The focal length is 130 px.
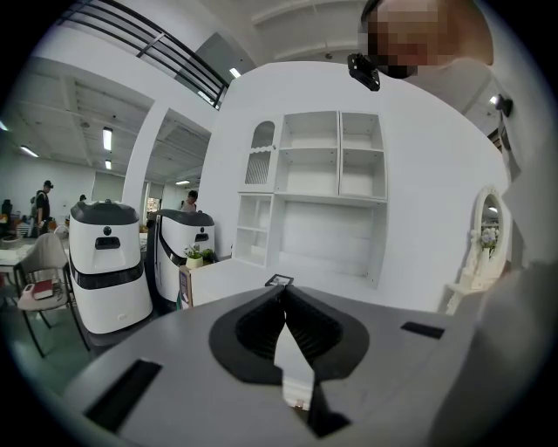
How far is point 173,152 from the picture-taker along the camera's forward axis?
250.7cm

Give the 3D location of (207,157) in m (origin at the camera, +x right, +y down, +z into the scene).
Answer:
(-1.109, -0.957, 1.686)

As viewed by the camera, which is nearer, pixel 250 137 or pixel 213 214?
pixel 250 137

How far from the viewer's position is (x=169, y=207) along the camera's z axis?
5061mm

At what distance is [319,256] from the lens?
1.008 m

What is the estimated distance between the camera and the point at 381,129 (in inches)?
24.56

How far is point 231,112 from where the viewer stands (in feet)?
5.100

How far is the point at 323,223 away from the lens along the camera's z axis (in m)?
1.008

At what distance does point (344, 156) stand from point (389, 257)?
788 mm

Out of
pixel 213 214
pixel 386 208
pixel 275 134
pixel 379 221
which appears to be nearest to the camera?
pixel 386 208

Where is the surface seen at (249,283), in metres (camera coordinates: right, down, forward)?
(-0.167, 0.312, 0.623)

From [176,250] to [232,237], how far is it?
0.582m

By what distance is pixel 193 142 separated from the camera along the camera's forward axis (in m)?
2.178

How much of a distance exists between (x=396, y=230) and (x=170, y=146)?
408.6 centimetres

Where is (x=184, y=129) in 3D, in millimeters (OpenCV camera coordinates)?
(-1683, -1584, 1664)

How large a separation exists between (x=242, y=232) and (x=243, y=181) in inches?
15.48

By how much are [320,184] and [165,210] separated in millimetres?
1395

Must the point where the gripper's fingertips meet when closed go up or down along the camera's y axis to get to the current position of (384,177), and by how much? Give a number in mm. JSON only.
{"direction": "up", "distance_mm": 315}

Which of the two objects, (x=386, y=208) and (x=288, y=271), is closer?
(x=386, y=208)

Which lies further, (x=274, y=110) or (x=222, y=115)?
(x=222, y=115)

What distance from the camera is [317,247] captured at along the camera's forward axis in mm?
1018

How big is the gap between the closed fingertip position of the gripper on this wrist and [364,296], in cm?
68.9

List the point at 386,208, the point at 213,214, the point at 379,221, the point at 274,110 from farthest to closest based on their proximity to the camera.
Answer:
the point at 213,214, the point at 274,110, the point at 379,221, the point at 386,208

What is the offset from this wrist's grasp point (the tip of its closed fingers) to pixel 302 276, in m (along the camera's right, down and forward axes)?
(0.114, 0.290, 0.682)

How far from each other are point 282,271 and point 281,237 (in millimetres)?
348

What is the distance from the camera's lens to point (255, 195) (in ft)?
2.925

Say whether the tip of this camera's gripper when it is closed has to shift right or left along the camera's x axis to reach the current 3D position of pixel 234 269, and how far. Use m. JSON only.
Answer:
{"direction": "left", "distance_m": 0.306}
